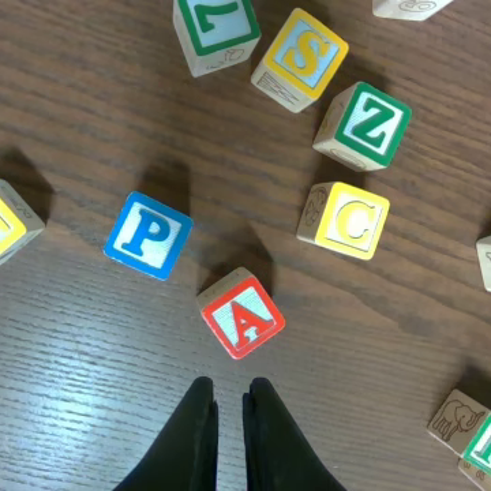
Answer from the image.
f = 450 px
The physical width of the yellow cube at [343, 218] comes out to 3.7 centimeters.
